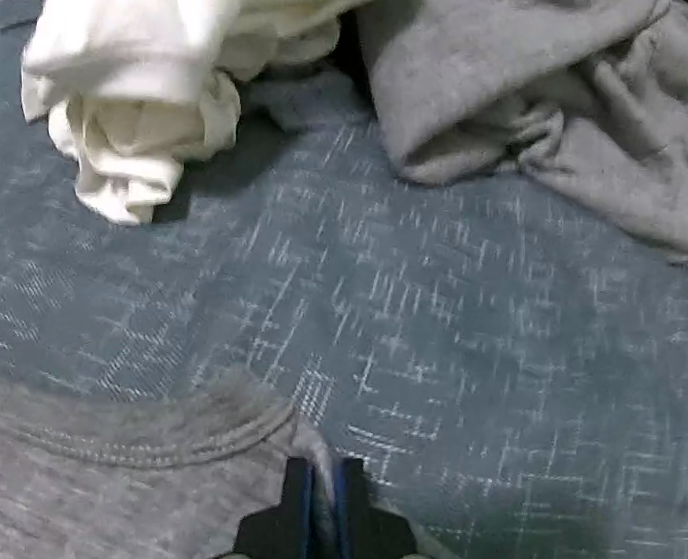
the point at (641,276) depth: 18 cm
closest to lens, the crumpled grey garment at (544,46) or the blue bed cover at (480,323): the blue bed cover
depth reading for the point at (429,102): 20 cm
